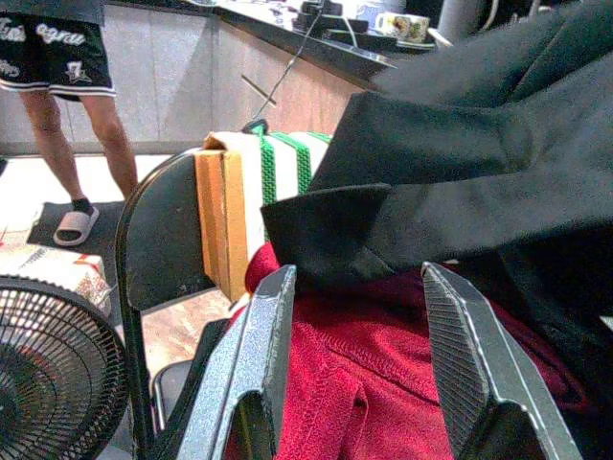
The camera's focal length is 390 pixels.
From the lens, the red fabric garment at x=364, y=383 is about 16.3 cm away.
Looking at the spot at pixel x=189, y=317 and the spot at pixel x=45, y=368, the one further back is the spot at pixel x=189, y=317.
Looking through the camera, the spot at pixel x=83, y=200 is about 140.9 cm away.
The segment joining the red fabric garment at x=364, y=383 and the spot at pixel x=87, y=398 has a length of 51.0 cm.
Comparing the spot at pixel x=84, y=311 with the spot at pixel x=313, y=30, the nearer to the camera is the spot at pixel x=84, y=311.
